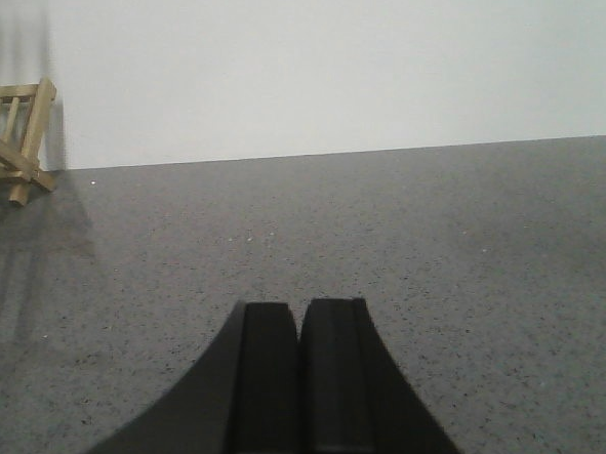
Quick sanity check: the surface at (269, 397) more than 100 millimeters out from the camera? no
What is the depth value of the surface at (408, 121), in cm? Depth: 67.6 centimeters.
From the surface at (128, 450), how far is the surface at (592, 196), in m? My estimate is 0.531 meters.
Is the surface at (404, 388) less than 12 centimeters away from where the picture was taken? yes
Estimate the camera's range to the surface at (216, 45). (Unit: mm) 635 millimeters or so.
